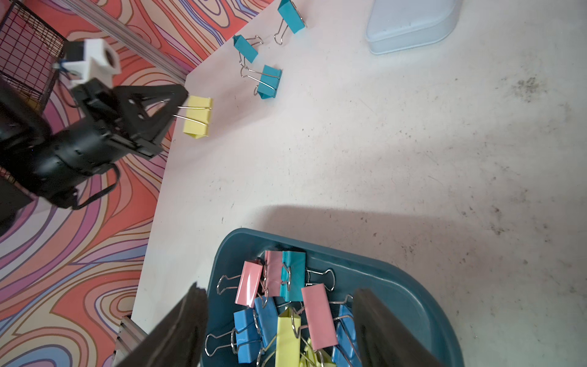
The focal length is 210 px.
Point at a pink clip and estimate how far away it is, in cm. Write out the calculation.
Location: (321, 324)
Edges: (307, 319), (331, 313)
Span in the image = √((331 − 307)² + (319 − 313)²) = 25 px
Actual span ≈ 2.5 cm
Depth = focal length × actual span ÷ span in the image = 210 × 2.5 ÷ 25 = 21.0 cm
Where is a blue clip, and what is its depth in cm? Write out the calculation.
Location: (294, 259)
Edges: (281, 275), (304, 277)
Span in the image = √((304 − 281)² + (277 − 275)²) = 23 px
Actual span ≈ 2.8 cm
Depth = focal length × actual span ÷ span in the image = 210 × 2.8 ÷ 23 = 25.6 cm
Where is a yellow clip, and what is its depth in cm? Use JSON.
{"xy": [198, 107], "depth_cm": 28.5}
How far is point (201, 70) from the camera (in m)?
0.65
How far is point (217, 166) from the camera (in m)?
0.45
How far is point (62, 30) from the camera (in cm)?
52.8
